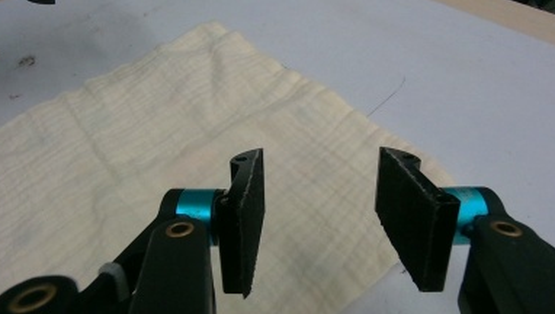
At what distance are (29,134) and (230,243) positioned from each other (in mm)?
272

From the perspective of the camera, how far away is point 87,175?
22.9 centimetres

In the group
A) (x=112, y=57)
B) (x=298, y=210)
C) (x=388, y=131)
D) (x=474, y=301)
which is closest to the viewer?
(x=474, y=301)

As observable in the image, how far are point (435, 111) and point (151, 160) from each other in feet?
0.68

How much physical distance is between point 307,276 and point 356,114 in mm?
122

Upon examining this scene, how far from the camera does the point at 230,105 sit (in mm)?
253

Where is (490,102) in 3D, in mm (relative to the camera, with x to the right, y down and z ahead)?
(153, -39, 221)

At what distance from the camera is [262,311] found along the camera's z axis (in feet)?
0.52

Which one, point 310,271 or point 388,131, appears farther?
point 388,131

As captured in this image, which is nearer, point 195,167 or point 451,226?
point 451,226

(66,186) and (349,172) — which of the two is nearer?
(349,172)

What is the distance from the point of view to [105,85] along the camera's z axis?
29.0 cm

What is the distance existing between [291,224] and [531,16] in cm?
28.9

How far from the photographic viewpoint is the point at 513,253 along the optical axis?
0.192ft

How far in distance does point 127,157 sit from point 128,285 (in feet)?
0.61

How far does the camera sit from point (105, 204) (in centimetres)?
21.1

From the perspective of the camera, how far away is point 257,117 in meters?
0.24

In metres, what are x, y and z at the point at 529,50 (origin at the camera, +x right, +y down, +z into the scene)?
(0.204, -0.086, 0.247)

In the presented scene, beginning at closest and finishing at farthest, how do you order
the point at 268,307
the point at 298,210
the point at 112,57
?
the point at 268,307 → the point at 298,210 → the point at 112,57

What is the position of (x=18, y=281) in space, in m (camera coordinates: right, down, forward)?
(-0.151, 0.072, 0.187)

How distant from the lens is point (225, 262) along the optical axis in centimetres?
7.5

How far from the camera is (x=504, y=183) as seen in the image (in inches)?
7.18

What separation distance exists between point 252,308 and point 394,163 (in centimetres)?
11.3
